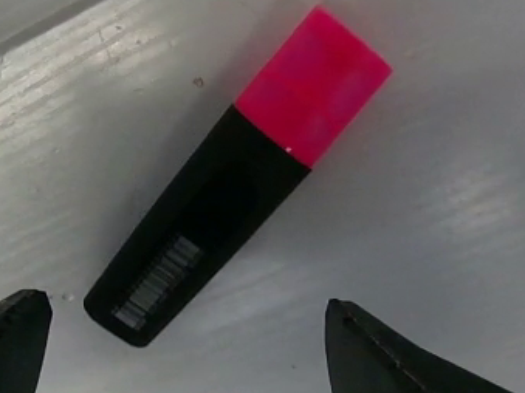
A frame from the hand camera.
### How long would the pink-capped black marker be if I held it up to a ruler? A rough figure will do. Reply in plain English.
The estimated length of the pink-capped black marker is 10 cm.

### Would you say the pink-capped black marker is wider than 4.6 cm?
Nope.

